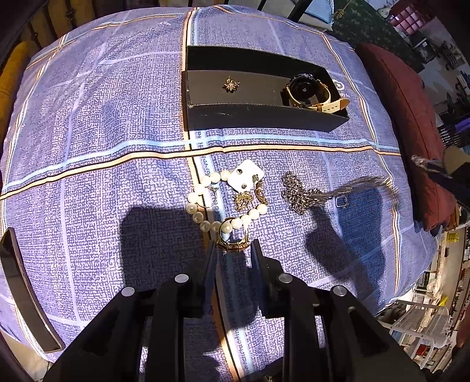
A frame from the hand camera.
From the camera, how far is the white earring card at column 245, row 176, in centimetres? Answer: 17.3 cm
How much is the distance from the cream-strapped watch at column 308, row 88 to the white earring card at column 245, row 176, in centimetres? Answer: 16.1 cm
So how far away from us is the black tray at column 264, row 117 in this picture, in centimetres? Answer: 17.8 cm
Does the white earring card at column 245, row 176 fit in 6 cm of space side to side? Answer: Yes
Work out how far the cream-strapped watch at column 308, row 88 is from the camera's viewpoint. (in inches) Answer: 7.9 in
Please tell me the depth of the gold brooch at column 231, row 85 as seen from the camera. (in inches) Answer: 7.7 in
